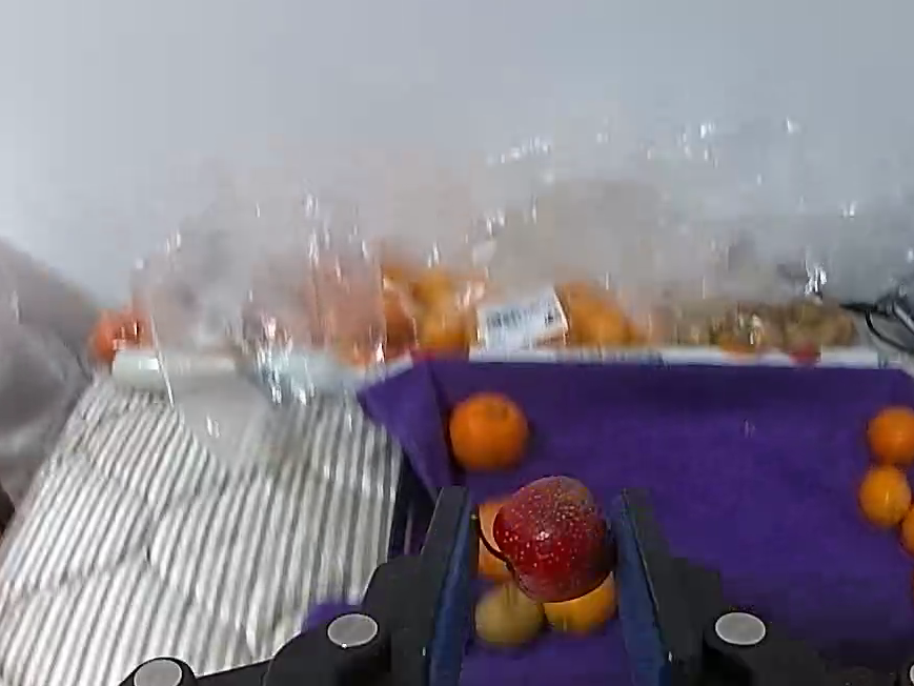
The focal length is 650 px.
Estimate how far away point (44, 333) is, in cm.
44.5
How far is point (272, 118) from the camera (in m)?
0.449
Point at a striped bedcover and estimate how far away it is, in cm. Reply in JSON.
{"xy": [141, 549], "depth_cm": 27.7}
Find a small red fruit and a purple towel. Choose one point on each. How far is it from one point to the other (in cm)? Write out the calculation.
Small red fruit: pixel (550, 525), depth ≈ 11.3 cm
Purple towel: pixel (749, 464), depth ≈ 36.1 cm
Gap across the image ≈ 12.5 cm
Depth gap = 36.1 − 11.3 = 24.8 cm
Total distance = √(gap across the image² + depth gap²) = √(12.5² + 24.8²) = 27.8 cm
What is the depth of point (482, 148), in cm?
46.8
